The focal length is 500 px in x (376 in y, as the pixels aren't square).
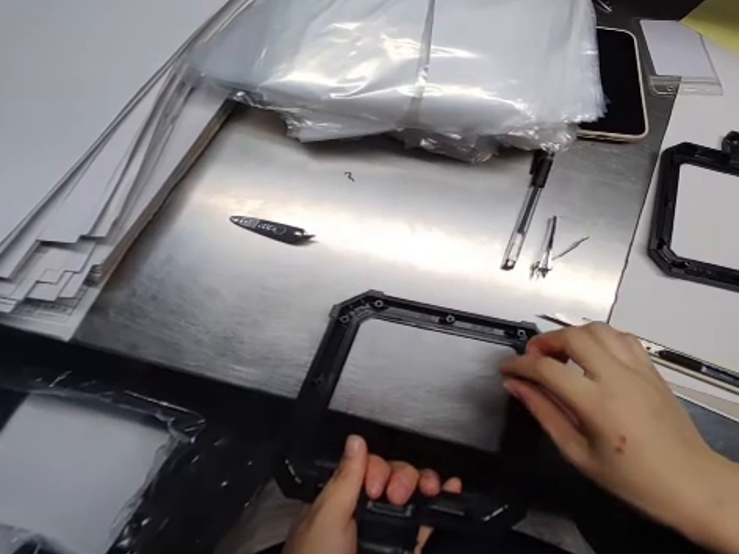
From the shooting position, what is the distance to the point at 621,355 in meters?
0.251

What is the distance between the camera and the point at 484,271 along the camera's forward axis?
0.341 m

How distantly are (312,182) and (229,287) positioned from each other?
107 mm

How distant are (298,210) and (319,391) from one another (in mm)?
150

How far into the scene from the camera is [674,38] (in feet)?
1.203

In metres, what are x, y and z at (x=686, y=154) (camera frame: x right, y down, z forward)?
(0.247, -0.122, 0.341)

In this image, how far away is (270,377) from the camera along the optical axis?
0.337 m

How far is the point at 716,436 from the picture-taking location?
1.087 ft

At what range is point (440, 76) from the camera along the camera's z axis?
0.283 m

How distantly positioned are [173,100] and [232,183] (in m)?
0.085

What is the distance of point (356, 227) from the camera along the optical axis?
0.349m

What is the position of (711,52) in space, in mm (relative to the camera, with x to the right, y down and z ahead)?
(309, -263, 363)

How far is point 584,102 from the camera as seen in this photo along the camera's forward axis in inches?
11.70

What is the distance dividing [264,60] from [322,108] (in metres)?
0.057

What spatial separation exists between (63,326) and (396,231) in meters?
0.212

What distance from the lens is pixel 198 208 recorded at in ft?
1.159

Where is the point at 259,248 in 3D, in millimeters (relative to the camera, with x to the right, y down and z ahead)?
(-72, -27, 348)

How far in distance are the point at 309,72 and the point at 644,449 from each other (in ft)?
1.053
